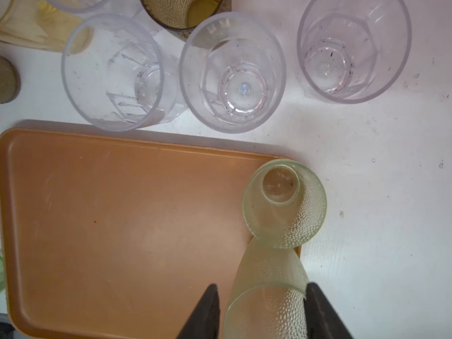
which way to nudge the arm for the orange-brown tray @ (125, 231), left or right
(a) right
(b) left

b

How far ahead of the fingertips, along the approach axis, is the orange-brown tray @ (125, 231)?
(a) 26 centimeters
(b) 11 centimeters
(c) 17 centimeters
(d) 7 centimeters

c

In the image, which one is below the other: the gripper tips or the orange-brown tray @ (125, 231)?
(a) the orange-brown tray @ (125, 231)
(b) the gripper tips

b

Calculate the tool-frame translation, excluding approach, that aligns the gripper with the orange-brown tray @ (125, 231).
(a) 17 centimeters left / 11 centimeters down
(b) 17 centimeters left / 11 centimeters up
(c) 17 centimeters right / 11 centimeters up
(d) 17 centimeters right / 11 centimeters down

a

